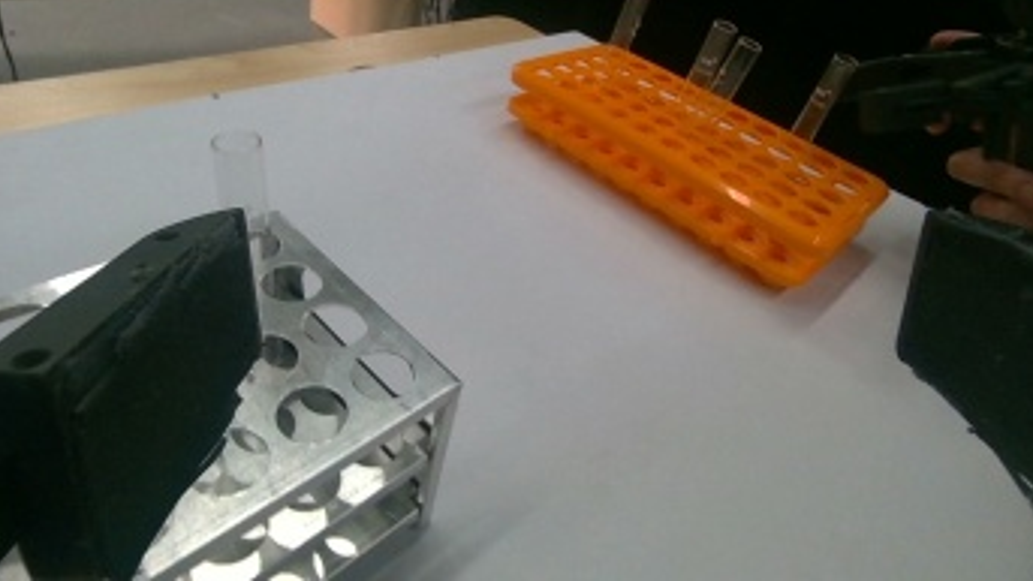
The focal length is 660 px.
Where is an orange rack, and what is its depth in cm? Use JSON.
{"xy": [772, 200], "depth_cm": 38.2}
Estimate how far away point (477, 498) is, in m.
0.24
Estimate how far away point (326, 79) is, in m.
0.50
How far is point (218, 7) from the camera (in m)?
2.24
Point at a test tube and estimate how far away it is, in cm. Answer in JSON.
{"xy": [844, 61], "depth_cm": 40.0}
